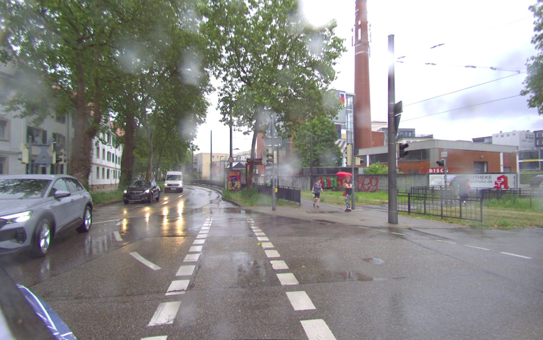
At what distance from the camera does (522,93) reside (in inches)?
702

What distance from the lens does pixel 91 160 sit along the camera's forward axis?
16.9m

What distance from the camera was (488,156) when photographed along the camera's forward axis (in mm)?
30186

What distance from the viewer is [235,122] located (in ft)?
77.2

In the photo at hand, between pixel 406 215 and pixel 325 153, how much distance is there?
36233 mm

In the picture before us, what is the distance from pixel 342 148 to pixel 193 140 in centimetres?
2784

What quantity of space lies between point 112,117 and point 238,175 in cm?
1929

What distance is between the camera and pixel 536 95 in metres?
17.2

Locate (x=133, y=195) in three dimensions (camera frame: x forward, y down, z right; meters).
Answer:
(18.45, 1.71, -8.73)

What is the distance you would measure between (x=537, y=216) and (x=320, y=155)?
3760cm

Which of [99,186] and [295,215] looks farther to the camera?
[99,186]

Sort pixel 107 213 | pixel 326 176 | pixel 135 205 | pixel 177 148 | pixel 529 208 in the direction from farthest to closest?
pixel 177 148 → pixel 326 176 → pixel 135 205 → pixel 529 208 → pixel 107 213

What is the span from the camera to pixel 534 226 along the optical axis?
948cm

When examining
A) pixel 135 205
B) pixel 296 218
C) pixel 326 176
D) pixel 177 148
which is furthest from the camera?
pixel 177 148

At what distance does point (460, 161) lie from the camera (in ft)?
91.5

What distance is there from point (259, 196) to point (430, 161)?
717 inches

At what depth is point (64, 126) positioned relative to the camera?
31772 mm

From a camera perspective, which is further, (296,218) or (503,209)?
(503,209)

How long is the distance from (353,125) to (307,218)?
166 feet

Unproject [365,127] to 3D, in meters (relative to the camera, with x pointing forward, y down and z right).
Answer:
(56.70, -8.03, 19.66)

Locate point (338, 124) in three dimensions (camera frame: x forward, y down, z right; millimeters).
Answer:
(53312, -8181, 13522)

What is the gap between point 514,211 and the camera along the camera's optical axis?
13.3 m

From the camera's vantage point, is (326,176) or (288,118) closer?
(288,118)
